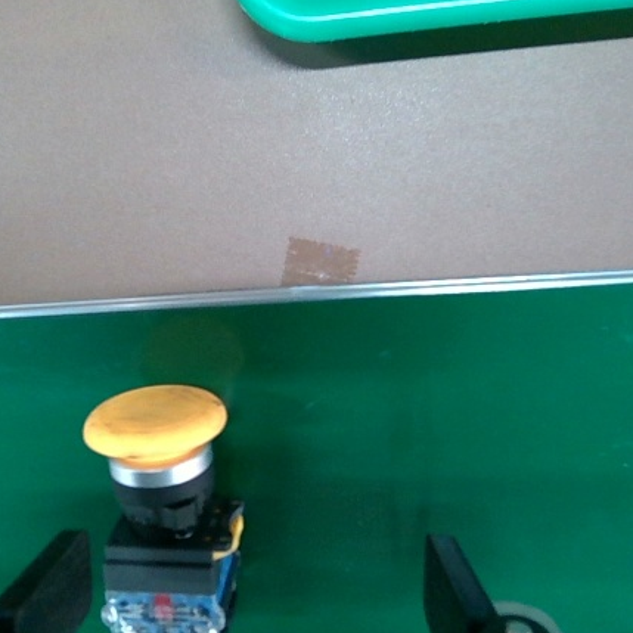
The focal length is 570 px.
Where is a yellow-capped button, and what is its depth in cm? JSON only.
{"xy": [154, 427], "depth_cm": 15.9}
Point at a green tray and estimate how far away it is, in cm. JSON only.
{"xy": [304, 14], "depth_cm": 19.4}
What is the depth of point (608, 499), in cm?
17.5
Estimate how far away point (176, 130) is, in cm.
22.7
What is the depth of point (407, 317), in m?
0.167
